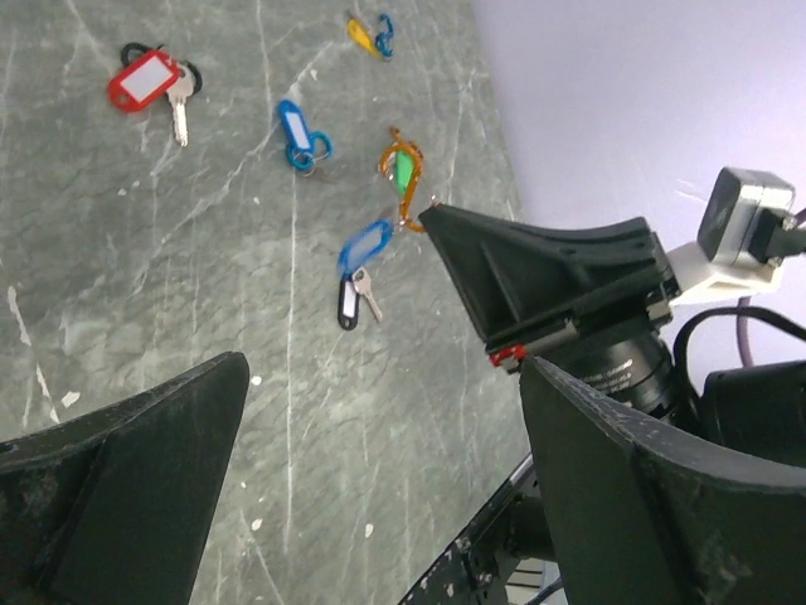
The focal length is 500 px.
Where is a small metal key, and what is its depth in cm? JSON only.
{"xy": [183, 87], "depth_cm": 32.3}
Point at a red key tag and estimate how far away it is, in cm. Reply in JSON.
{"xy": [153, 74], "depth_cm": 30.4}
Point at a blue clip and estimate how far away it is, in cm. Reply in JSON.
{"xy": [300, 150], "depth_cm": 38.7}
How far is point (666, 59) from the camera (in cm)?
60.5
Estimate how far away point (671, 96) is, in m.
0.61
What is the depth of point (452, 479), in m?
0.49
